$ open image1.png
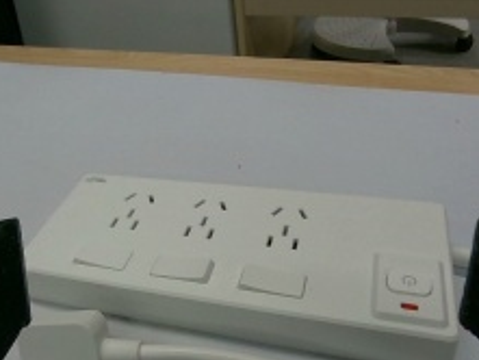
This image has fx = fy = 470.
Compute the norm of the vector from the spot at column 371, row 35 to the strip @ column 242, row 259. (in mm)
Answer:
Approx. 1771 millimeters
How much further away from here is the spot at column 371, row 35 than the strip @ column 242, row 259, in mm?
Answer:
Approx. 1602 millimeters
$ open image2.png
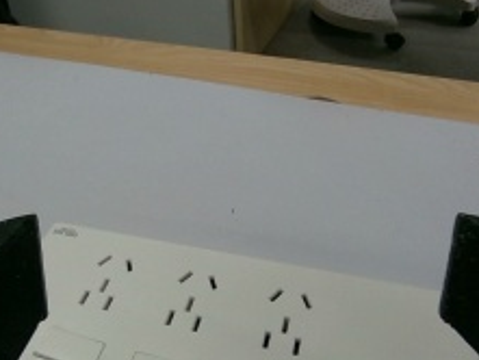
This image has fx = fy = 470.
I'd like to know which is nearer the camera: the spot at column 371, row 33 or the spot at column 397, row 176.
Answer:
The spot at column 397, row 176
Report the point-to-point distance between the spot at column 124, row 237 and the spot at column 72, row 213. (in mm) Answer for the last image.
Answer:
Approx. 68 millimeters
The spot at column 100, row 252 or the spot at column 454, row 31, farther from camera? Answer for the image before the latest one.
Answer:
The spot at column 454, row 31
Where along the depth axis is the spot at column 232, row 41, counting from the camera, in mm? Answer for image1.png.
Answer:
Approx. 1530 millimeters
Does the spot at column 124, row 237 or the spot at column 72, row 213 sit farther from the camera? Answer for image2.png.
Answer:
The spot at column 72, row 213
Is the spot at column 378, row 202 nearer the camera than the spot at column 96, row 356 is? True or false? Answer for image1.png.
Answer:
False
